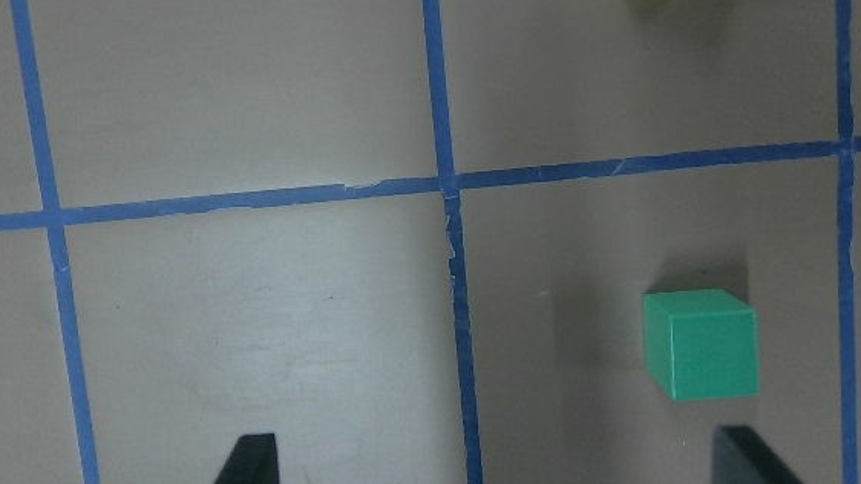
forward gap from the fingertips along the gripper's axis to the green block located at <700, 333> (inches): 9
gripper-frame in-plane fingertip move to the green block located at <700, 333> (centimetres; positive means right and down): +13, +5
